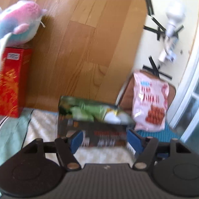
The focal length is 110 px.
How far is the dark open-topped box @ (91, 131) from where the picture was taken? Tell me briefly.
It's roughly 25.0 cm from the lens.
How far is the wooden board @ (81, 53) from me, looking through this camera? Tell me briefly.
The depth is 34.9 cm.
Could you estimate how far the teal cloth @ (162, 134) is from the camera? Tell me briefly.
About 41.9 cm.
